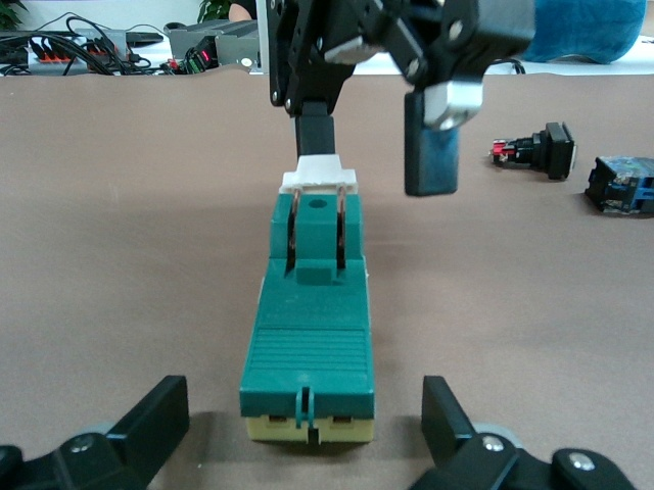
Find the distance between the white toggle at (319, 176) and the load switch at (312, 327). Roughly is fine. About 90 mm
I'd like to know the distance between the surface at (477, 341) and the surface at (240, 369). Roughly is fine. About 106 mm
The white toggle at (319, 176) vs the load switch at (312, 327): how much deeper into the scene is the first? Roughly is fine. About 61 mm
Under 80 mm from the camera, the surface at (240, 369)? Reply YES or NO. NO
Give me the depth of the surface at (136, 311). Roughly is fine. About 193 mm
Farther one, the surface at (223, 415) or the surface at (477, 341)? The surface at (477, 341)
